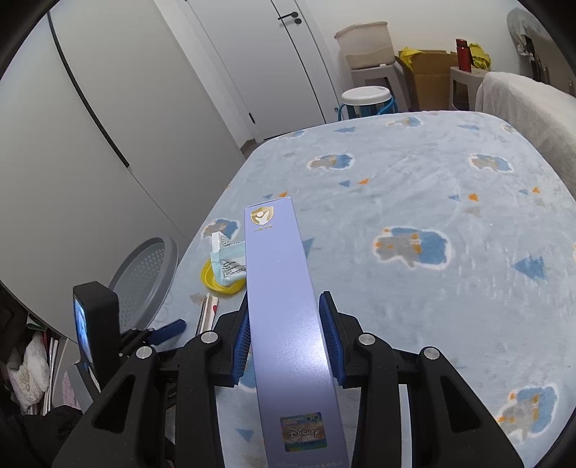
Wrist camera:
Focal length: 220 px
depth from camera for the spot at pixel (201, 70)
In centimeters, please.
126.2 centimeters

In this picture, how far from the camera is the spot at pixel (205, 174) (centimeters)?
81.0 centimeters

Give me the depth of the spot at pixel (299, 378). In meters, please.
0.074 meters

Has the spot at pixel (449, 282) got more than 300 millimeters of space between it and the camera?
no

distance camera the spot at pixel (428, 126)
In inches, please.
13.8 inches

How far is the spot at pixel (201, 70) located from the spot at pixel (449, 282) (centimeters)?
196.5 centimeters

